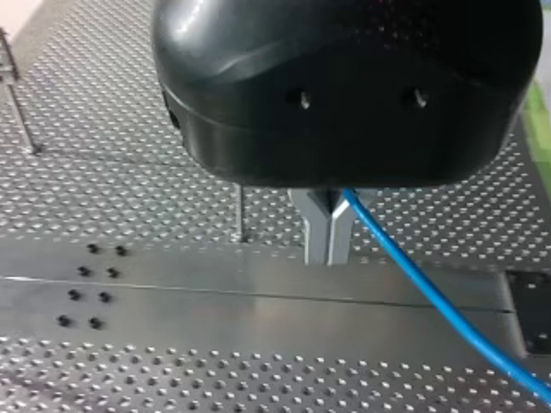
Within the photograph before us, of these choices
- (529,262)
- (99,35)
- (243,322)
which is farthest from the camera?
(99,35)

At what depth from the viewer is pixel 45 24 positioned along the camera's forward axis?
904mm

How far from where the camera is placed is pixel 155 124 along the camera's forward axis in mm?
729

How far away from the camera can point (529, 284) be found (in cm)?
55.2

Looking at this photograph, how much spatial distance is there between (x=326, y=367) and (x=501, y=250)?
25.5 cm

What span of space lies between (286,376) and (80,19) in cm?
73.6

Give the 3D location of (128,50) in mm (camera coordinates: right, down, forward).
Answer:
(-235, -249, 854)

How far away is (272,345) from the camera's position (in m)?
0.502

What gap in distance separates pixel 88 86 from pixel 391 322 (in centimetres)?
55.5

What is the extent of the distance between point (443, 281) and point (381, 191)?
0.470 ft

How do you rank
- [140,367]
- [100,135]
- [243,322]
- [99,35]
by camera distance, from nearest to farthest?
[140,367], [243,322], [100,135], [99,35]

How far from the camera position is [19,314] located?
0.518m

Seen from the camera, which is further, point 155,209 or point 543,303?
point 155,209

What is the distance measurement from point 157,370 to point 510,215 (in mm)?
441

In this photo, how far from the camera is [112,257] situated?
568 millimetres

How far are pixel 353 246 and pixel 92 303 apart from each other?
28.4 centimetres

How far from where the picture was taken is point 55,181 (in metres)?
0.648

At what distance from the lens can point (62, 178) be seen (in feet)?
2.136

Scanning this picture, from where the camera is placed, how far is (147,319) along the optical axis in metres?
0.516

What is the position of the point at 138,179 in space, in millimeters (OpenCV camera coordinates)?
(-169, -33, 653)

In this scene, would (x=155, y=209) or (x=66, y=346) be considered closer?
(x=66, y=346)

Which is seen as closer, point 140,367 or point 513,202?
point 140,367

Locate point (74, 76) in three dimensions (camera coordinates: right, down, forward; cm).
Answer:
(-30.1, -19.5, 80.2)
